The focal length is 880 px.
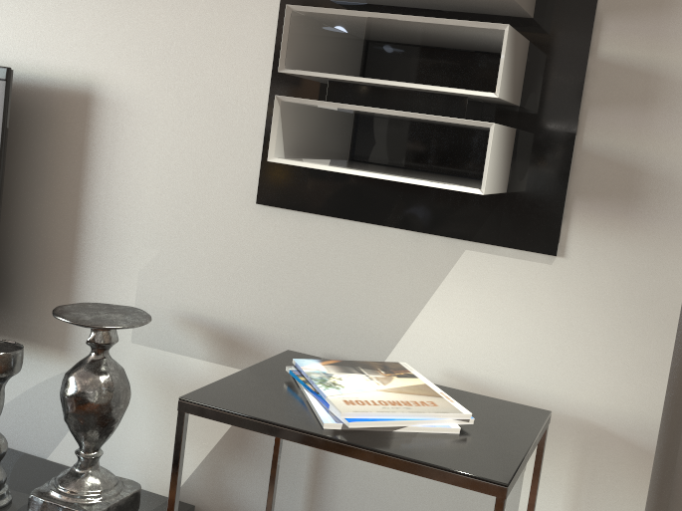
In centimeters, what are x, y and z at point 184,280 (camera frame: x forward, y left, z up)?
(215, 38, -6)

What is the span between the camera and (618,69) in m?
1.72

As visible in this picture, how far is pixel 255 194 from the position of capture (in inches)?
80.8

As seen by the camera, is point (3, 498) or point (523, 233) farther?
point (3, 498)

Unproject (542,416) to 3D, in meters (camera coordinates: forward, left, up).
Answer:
(1.74, -0.40, -0.32)

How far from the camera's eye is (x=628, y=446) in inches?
70.2

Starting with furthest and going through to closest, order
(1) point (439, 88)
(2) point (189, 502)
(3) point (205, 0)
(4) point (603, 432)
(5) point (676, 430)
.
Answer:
(2) point (189, 502) > (3) point (205, 0) > (5) point (676, 430) > (4) point (603, 432) > (1) point (439, 88)

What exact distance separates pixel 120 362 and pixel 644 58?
56.4 inches

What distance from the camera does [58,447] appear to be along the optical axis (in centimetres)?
234

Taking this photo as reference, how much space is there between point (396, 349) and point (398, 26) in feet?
2.30

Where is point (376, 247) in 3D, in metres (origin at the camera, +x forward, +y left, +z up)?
(1.95, -0.08, 0.02)

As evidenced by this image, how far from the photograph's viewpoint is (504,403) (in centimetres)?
179

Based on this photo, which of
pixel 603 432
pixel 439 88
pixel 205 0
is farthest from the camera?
pixel 205 0

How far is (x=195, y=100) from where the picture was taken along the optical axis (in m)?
2.09

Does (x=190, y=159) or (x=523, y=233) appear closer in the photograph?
(x=523, y=233)

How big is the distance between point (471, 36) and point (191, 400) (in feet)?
2.95

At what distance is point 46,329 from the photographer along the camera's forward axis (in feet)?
7.60

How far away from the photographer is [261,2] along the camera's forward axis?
79.0 inches

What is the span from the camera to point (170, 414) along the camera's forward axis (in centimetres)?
220

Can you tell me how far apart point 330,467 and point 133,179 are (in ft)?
2.77

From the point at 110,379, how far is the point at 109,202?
18.6 inches

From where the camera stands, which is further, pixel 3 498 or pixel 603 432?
pixel 3 498

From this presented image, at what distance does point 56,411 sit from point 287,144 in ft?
3.36
